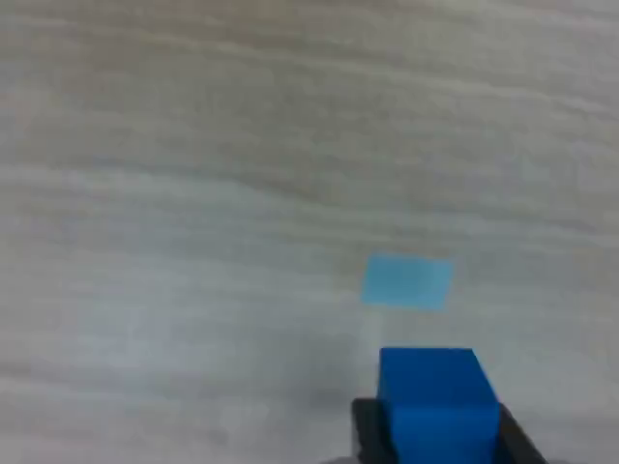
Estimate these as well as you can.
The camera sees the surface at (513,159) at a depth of 0.17 m.
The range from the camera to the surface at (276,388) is 0.21 m.
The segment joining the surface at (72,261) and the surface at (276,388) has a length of 0.08 m.
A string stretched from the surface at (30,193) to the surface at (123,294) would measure 0.04 m.
